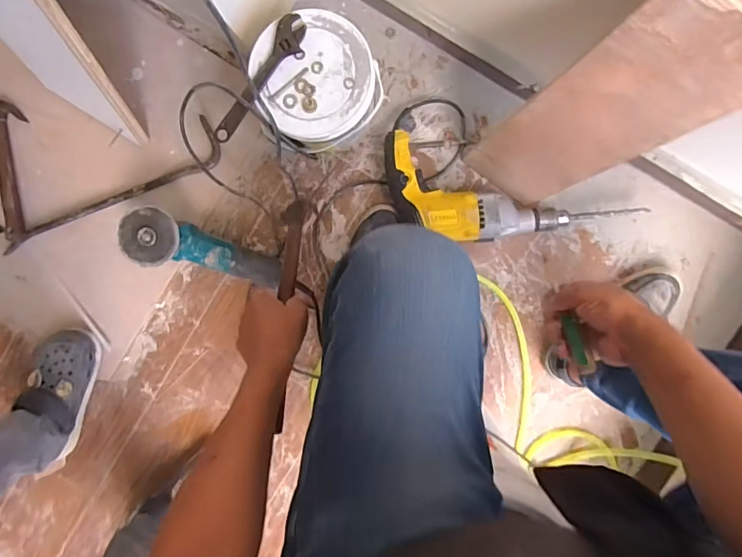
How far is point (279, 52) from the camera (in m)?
0.645
